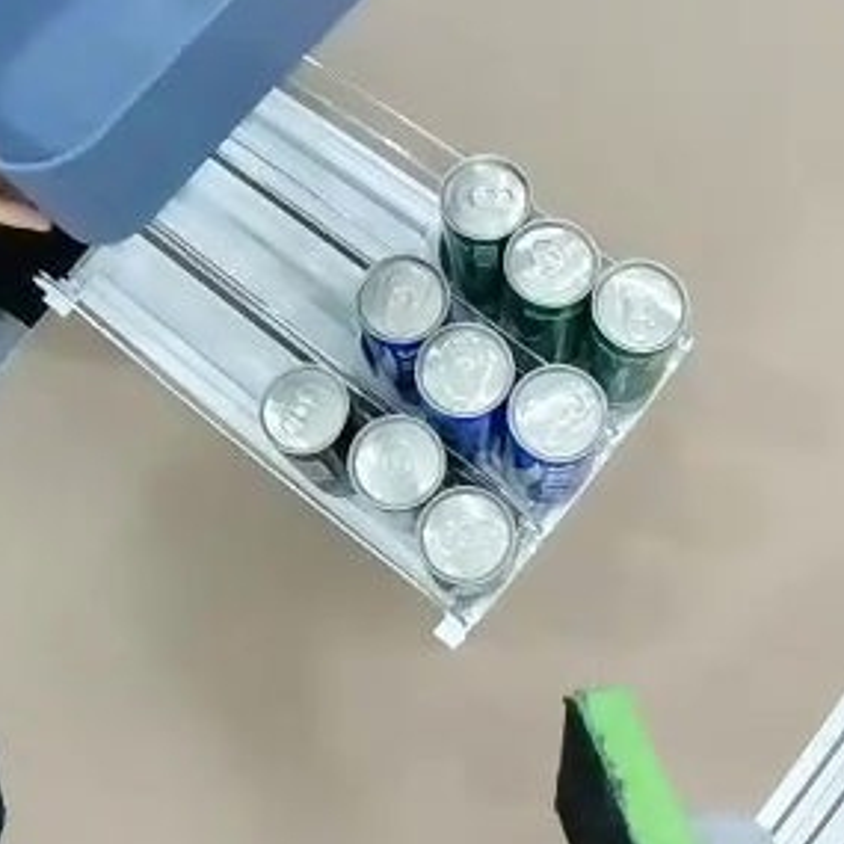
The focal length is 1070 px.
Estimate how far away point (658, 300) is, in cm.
53.8
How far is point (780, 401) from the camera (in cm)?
64.5
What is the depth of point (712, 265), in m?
0.677
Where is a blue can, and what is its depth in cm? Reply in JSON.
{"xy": [404, 300], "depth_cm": 56.7}
